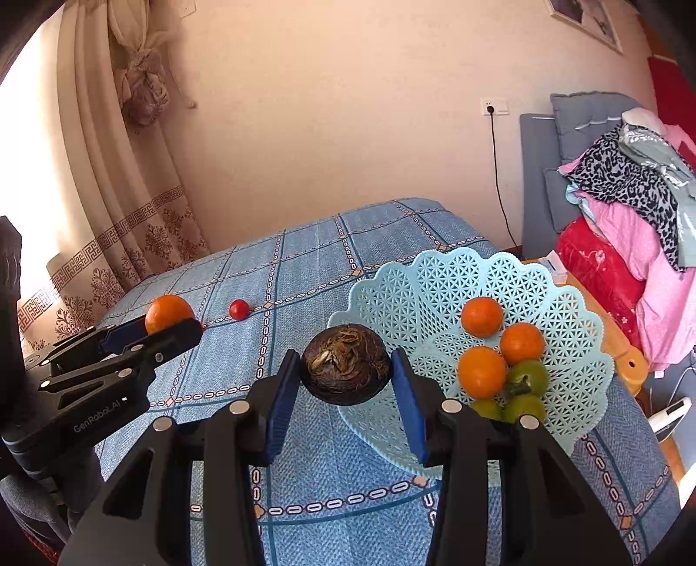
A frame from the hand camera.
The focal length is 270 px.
If the hand sits mid-frame, which side of it, left or right, has less room to spare because of the green tomato located at (527, 403)?
=> Right
Hit the green tomato located at (527, 403) from its right side, as seen in the image: would it move toward the picture's middle?
=> Yes
